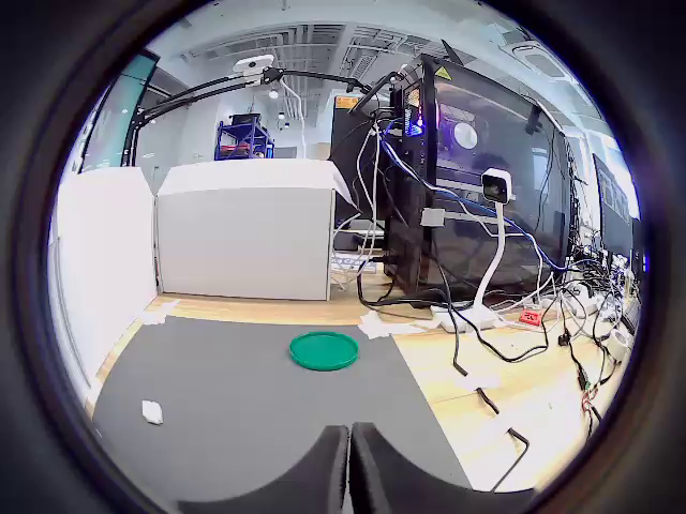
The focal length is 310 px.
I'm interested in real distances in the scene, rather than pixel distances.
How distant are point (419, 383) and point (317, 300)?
0.275m

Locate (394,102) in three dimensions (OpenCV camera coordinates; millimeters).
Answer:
(107, -360, 562)

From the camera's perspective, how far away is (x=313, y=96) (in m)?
4.402

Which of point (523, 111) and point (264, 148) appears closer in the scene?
point (523, 111)

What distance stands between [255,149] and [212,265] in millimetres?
4227

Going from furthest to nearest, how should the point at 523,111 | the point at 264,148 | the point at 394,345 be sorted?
1. the point at 264,148
2. the point at 523,111
3. the point at 394,345

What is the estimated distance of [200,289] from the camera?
0.504m

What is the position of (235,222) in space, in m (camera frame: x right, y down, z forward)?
(-0.183, -0.072, 0.471)

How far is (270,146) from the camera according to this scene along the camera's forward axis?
4.515 meters

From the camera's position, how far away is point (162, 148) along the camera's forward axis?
3150 millimetres

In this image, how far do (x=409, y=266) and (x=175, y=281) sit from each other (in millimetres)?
447

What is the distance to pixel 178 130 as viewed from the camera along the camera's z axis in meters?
3.415

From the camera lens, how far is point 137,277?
39.2cm

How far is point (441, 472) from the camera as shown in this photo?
168 mm

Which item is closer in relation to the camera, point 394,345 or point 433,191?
point 394,345

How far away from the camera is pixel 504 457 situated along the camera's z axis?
161 millimetres

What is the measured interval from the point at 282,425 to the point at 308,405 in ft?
0.135

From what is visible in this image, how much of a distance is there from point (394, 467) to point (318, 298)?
0.492m

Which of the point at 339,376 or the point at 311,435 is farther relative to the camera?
the point at 339,376

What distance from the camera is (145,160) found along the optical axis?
2797 millimetres

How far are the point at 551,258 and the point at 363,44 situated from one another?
3.386 metres

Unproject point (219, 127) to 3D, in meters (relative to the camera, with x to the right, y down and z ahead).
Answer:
(-1.894, -2.059, 3.631)

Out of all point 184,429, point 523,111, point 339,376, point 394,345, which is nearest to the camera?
point 184,429
